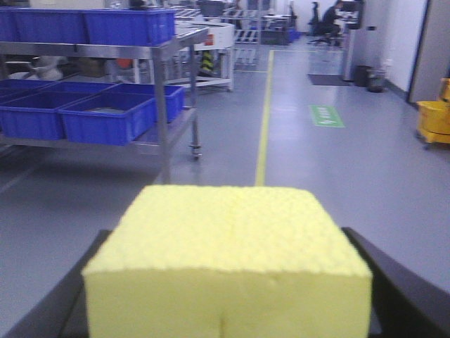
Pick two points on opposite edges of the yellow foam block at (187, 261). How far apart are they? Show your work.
True span ≈ 5.9 cm
Opposite edges: (89, 261), (364, 261)
Span in pixels = 364 - 89 = 275 px
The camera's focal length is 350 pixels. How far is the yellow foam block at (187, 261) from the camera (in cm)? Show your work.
Distance from the camera = focal length · true span / span in pixels = 350 · 5.9 / 275 = 7.5 cm
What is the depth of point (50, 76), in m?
2.88
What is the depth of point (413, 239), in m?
1.67
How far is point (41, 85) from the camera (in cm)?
236.9
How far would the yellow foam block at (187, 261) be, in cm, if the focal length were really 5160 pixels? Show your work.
Distance from the camera = focal length · true span / span in pixels = 5160 · 5.9 / 275 = 110.7 cm
